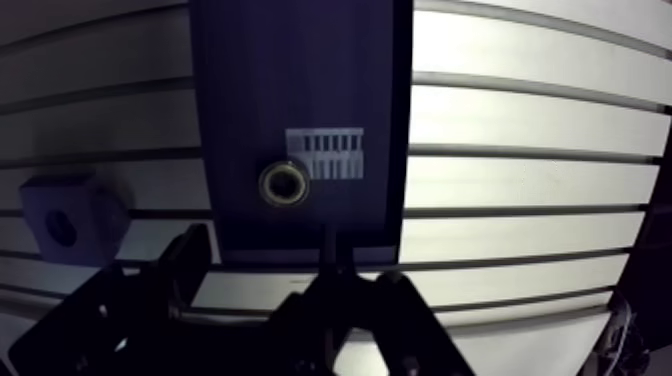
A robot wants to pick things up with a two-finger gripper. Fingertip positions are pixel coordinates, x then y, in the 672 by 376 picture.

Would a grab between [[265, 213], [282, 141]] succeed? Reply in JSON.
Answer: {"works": true}

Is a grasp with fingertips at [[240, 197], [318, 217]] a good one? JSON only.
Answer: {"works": false, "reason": "slips"}

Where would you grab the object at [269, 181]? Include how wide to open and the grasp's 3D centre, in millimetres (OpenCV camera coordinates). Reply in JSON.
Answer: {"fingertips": [[245, 171], [326, 192]], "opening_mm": 57, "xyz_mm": [-31, -11, 258]}

